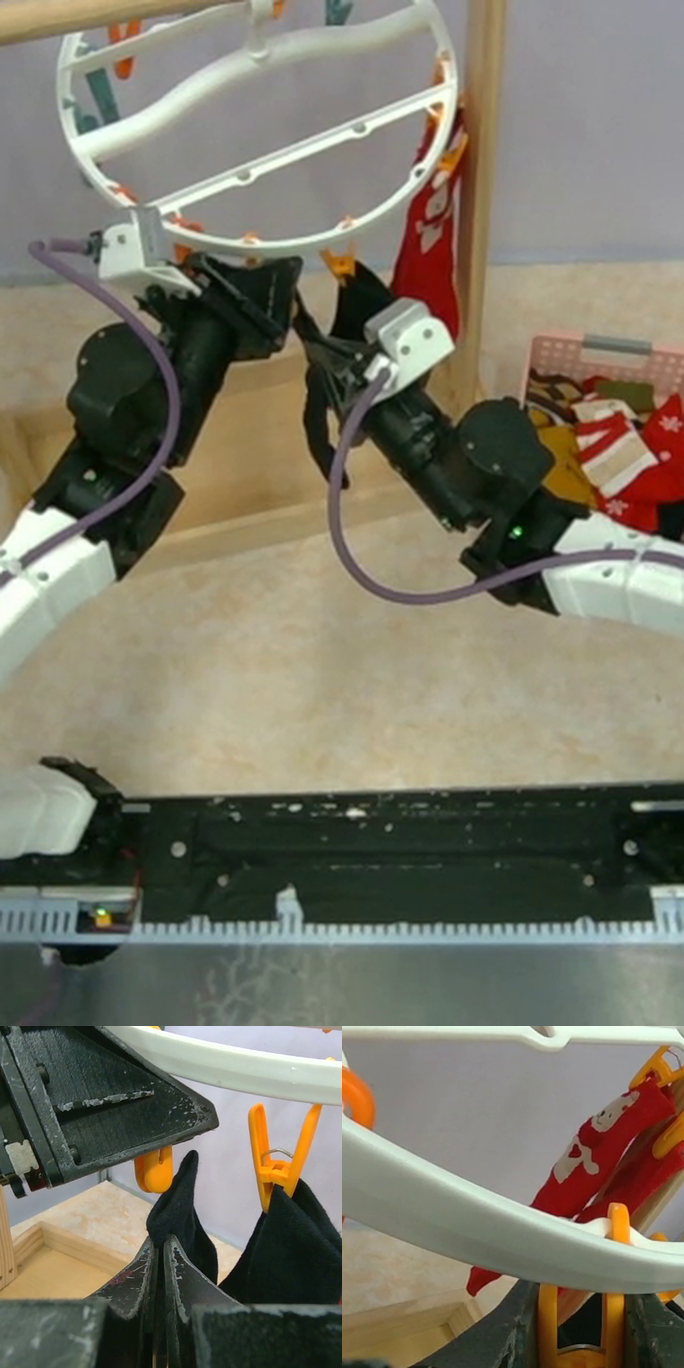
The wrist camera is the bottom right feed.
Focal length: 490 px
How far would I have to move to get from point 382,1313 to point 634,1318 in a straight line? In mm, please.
447 mm
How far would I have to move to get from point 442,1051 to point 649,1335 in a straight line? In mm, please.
490 mm
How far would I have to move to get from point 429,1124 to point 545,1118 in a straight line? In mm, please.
146 mm
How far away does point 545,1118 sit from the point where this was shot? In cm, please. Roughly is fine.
63 cm
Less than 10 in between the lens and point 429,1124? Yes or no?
No
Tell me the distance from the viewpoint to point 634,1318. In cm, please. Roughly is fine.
10 cm
